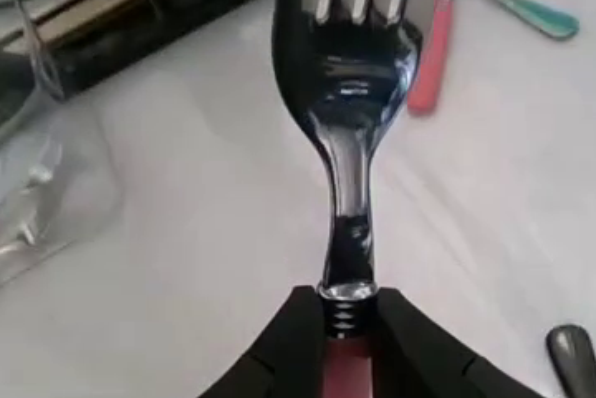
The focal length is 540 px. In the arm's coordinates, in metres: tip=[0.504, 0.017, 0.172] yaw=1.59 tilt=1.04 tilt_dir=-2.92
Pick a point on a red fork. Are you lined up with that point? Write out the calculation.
Red fork: at (341, 136)
Spot straight below the gripper: (346, 312)
Error right in the image: about 0.007 m
Error up in the image: about 0.025 m
Image right, in the arm's axes = (cos(yaw), sin(yaw)) = (cos(1.59), sin(1.59)) = (-0.019, 1.000)
Image up, in the arm's axes = (-sin(yaw), cos(yaw)) = (-1.000, -0.019)
Move = error right * image right + error up * image up = 0.007 * (-0.019, 1.000) + 0.025 * (-1.000, -0.019) = (-0.025, 0.007) m
Goal = tip + move = (0.504, 0.017) + (-0.025, 0.007) = (0.479, 0.024) m
Distance to move = sqrt((-0.025)^2 + 0.007^2) = 0.026 m
Lined up (within 0.02 m)? 0.026 >= 0.02, so no
